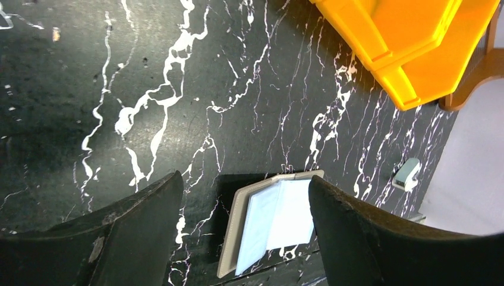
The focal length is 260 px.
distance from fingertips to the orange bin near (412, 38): 9.6 inches.
